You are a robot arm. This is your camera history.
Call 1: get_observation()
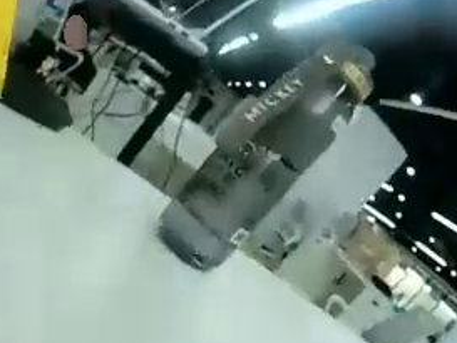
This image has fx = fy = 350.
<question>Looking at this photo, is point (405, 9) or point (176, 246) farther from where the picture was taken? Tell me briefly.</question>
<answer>Point (405, 9), I'd say.</answer>
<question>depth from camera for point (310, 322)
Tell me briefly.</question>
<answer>39.8 centimeters, roughly.</answer>
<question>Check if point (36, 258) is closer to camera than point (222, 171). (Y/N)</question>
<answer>Y</answer>
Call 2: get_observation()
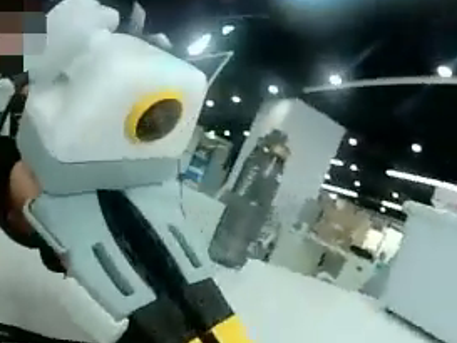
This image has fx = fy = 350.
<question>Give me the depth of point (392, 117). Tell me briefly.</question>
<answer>Around 466.1 centimeters.</answer>
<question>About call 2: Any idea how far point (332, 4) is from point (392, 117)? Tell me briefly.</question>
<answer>Around 216.6 centimeters.</answer>
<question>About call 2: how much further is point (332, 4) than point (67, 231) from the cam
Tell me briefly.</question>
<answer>Point (332, 4) is farther by 304.4 centimeters.</answer>
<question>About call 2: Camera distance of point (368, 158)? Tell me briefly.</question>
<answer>Close to 537.2 centimeters.</answer>
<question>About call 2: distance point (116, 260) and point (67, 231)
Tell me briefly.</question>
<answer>Around 2.4 centimeters.</answer>
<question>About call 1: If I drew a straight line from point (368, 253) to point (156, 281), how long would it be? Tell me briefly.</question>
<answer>I'd say 396.5 centimeters.</answer>
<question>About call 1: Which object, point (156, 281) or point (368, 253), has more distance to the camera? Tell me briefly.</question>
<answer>Point (368, 253) sits farther back.</answer>
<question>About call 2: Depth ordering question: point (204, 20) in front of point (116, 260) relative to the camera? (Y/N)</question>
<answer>N</answer>
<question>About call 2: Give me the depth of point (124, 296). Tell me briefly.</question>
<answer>Roughly 12.7 centimeters from the viewpoint.</answer>
